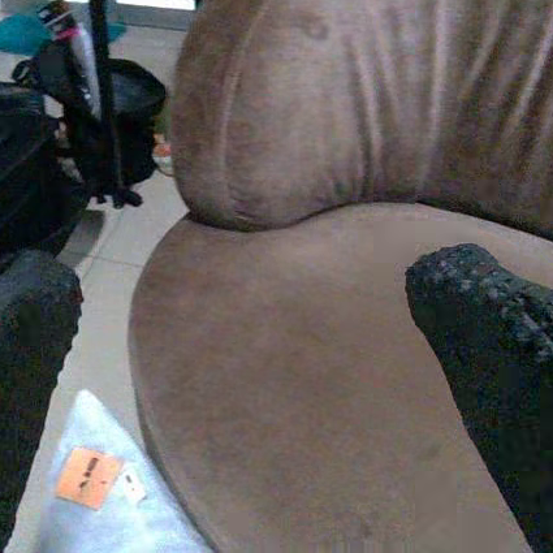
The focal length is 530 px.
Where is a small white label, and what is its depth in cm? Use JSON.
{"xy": [135, 492], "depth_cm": 44.5}
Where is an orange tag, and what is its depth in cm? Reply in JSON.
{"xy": [90, 472], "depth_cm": 46.3}
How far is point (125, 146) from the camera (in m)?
1.295
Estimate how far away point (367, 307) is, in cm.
53.3
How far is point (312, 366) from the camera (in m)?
0.478
